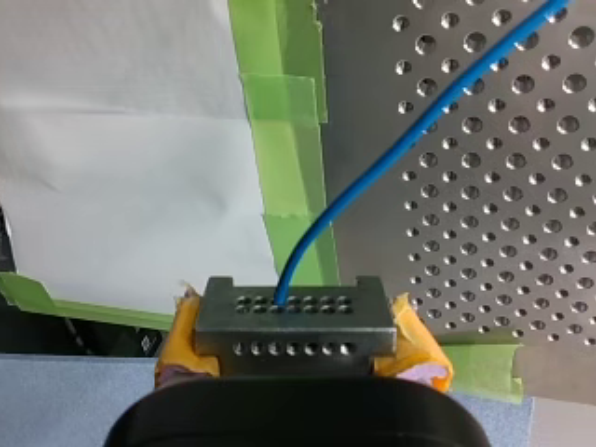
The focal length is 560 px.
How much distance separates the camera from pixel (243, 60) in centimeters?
27.7
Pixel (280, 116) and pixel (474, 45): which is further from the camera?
pixel (280, 116)
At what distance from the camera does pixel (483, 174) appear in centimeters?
28.1
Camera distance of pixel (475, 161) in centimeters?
28.0
